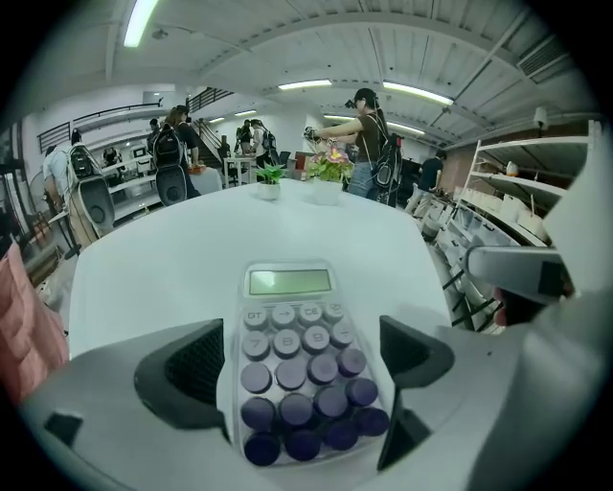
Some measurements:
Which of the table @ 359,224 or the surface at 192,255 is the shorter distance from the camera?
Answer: The surface at 192,255 is the nearer one.
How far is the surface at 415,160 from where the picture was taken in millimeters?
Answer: Its depth is about 4557 millimeters.
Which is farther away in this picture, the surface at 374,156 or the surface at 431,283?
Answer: The surface at 374,156 is more distant.
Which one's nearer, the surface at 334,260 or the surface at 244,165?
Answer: Looks like the surface at 334,260.
